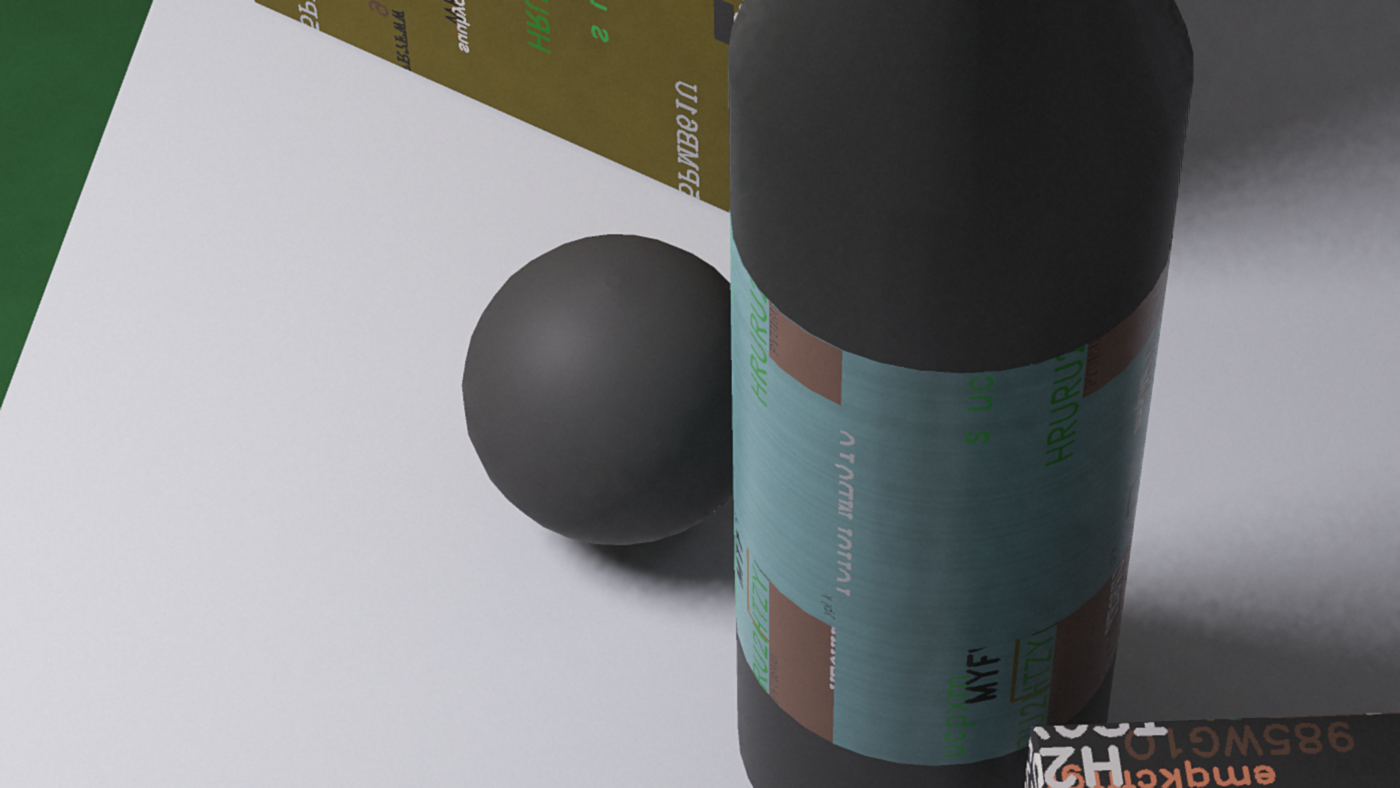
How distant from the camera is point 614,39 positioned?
727mm

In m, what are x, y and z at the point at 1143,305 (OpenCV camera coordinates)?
(0.074, -0.015, 0.518)

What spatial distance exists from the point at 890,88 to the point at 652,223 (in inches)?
10.78

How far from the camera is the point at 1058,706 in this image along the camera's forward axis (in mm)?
587

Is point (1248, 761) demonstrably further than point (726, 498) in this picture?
No

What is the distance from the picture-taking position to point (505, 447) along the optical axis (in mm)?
642

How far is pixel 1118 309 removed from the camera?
51.0 cm

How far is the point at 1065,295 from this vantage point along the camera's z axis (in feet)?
1.633

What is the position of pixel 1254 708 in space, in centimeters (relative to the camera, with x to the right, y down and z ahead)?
(11.6, 6.6, 64.5)

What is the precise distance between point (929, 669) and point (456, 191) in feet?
0.773

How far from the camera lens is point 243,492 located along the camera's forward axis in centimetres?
68.9

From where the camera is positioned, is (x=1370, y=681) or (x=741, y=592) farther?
(x=1370, y=681)

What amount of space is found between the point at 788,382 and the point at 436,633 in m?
0.162

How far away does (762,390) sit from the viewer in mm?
537

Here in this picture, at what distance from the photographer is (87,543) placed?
68.0 cm

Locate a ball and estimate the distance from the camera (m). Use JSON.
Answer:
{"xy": [606, 389], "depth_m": 0.630}

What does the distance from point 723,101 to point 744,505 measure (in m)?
0.173

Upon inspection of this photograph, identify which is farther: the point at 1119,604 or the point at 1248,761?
the point at 1119,604
